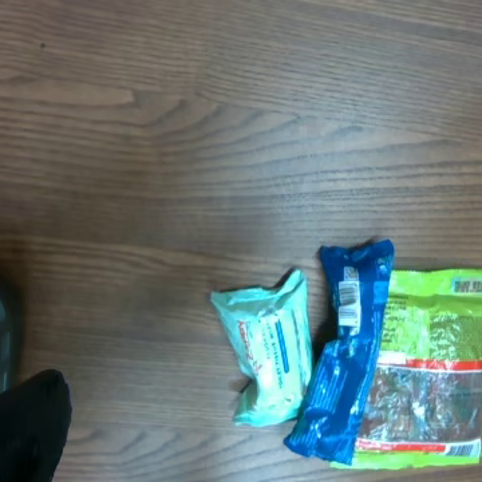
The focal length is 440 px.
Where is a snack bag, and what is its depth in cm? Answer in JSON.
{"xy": [261, 313], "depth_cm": 34.1}
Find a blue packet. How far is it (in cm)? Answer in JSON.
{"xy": [358, 268], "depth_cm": 35.1}
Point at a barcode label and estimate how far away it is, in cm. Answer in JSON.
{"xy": [467, 287], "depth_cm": 39.1}
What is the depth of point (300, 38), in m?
0.352
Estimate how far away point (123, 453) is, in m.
0.376
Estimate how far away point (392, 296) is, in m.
0.381
